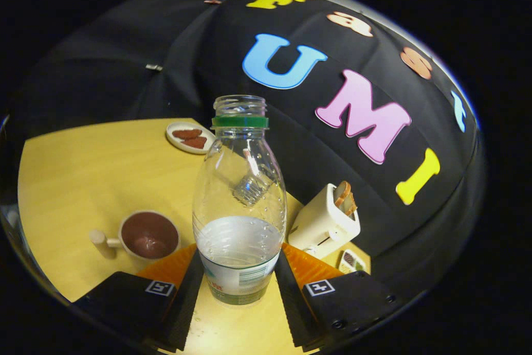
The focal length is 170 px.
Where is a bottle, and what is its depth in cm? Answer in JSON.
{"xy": [240, 196], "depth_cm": 8.7}
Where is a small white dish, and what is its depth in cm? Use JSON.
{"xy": [178, 125], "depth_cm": 66.0}
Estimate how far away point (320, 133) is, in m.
0.560
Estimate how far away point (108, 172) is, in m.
0.329
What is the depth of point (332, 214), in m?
0.304
